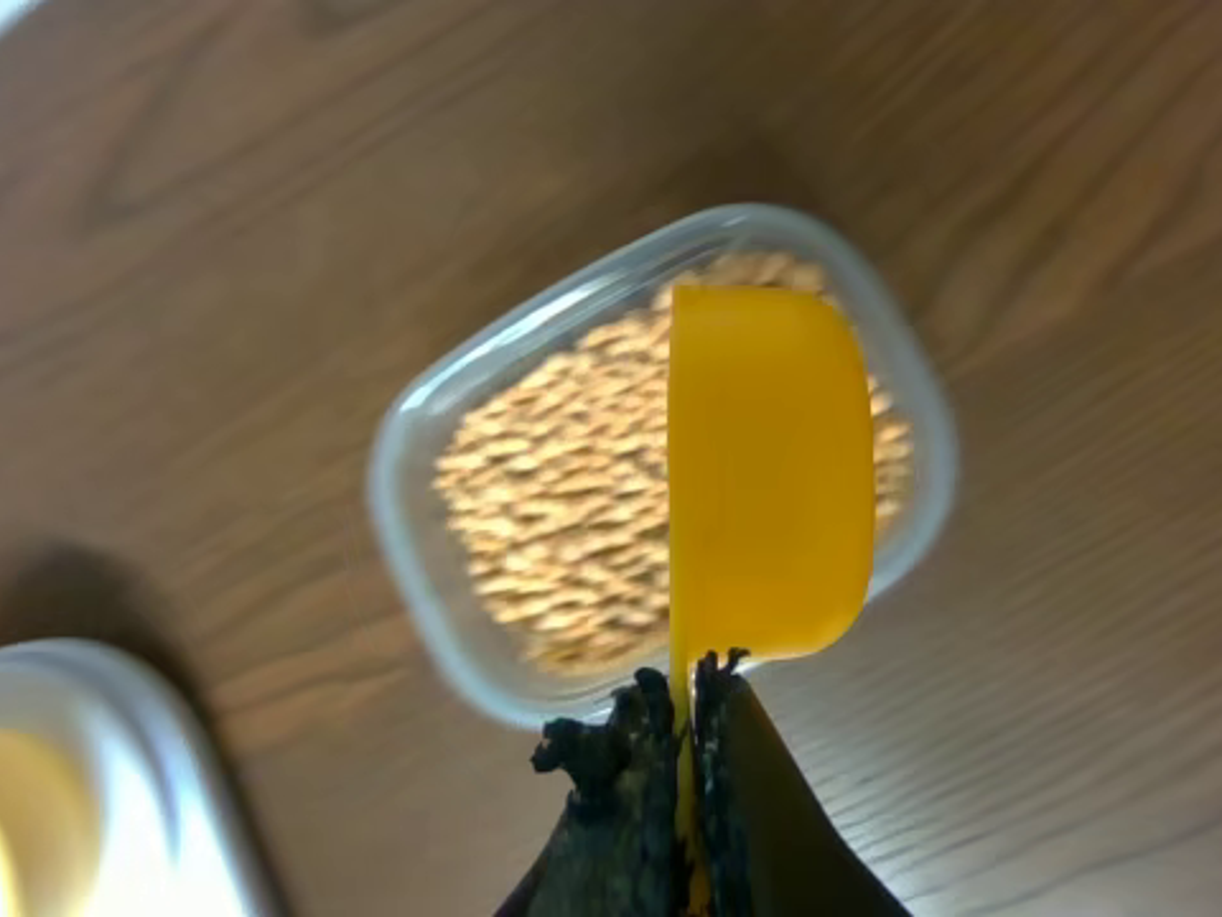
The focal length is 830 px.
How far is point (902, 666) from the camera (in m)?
0.29
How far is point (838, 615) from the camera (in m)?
0.10
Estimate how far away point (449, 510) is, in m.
0.26
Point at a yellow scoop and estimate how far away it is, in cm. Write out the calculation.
Pixel: (767, 378)
Edges: (671, 508), (872, 505)
Span in the image = √((872 − 671)² + (508 − 505)²) = 201 px
Actual span ≈ 2.6 cm
Distance = focal length × actual span ÷ span in the image = 830 × 2.6 ÷ 201 = 10.7 cm
